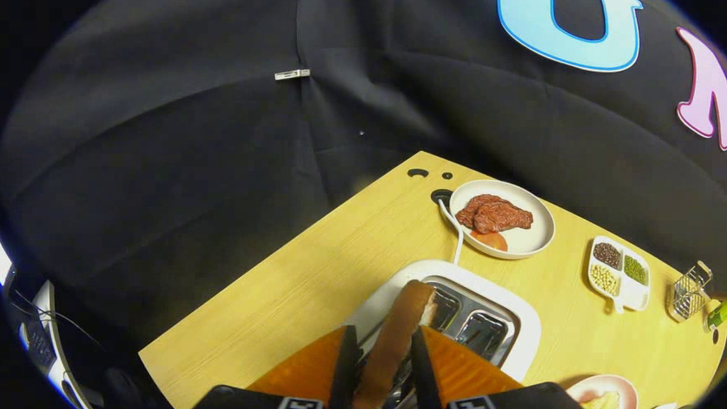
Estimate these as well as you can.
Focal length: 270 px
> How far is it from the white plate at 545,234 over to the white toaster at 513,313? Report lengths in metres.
0.35 m
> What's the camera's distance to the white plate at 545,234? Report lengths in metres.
0.41 m
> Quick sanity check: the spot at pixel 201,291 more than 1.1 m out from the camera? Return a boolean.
false
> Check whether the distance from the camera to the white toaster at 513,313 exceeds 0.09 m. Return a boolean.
true
